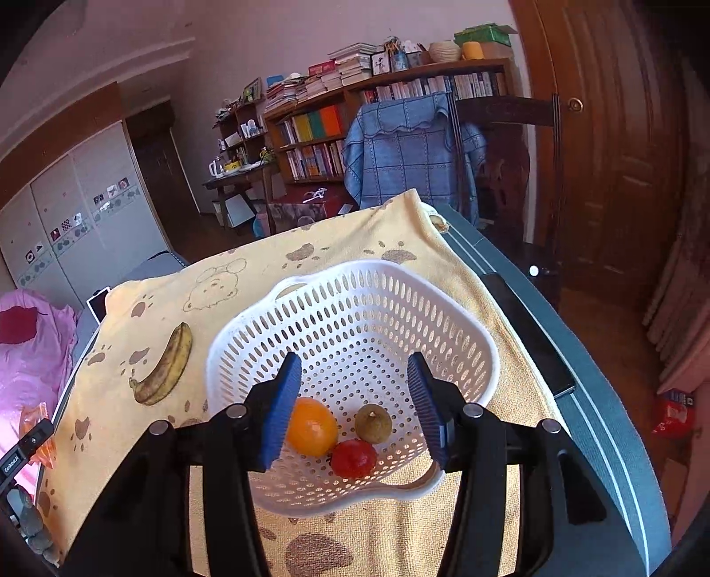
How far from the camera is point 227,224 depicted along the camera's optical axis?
2883 mm

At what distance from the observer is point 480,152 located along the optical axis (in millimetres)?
804

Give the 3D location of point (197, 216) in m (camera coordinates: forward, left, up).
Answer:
(4.407, 2.889, 1.396)

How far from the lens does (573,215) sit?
0.933m

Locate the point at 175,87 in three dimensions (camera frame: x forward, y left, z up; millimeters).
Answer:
(2867, 2960, 3401)

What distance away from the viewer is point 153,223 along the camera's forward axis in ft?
9.062

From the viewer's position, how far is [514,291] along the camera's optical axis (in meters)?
0.268

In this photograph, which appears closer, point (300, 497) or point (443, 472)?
point (443, 472)

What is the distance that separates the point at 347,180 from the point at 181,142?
14.970ft

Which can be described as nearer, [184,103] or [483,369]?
[483,369]

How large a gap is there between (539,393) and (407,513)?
0.127m

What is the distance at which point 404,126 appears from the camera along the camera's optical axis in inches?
35.85

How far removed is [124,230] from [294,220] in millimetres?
2743

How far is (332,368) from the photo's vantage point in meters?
0.237

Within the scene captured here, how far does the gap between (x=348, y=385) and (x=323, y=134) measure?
1682mm

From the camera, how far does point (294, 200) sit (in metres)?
1.502

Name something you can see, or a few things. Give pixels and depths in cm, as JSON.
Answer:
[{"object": "white perforated basket", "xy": [461, 355], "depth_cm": 16.7}, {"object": "red tomato", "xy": [353, 458], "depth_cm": 14.7}, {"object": "brownish kiwi", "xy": [374, 423], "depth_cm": 16.5}]

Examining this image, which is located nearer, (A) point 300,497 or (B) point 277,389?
(B) point 277,389
